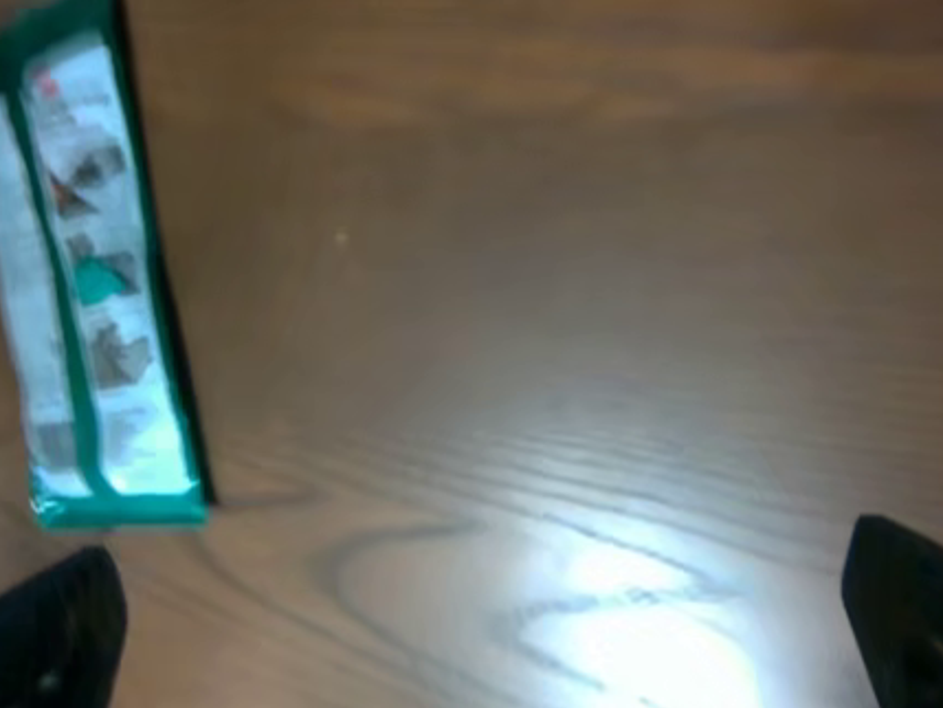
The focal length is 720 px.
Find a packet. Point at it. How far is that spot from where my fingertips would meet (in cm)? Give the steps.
Where the fingertips would meet: pixel (464, 593), depth ~ 9.5 cm
Packet: pixel (49, 104), depth ~ 38.2 cm
Forward = object depth - fingertip depth = 38.2 - 9.5 = 28.7 cm
Right of the fingertips ~ -22.5 cm
Down from the fingertips ~ -15.7 cm
Distance = sqrt(forward**2 + right**2 + down**2) = sqrt(28.7**2 + (-22.5)**2 + (-15.7)**2) = 39.7 cm
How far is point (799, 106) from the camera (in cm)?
24.9
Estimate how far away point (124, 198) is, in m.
0.37
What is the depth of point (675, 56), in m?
0.26
